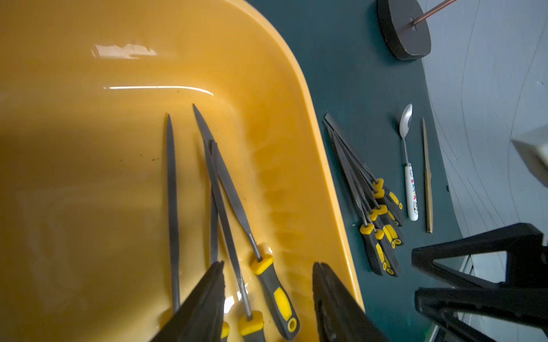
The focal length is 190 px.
the slim gold stick at pixel 427,183 lateral offset ... 11.5 inches right.
the storage box at pixel 311,124 lateral offset ... 0.8 inches right.
the spoon at pixel 406,121 lateral offset ... 8.8 inches right.
the boxed files at pixel 234,204 lateral offset ... 1.1 inches left.
the storage box at pixel 311,124 distance along gripper axis ... 1.5 inches.
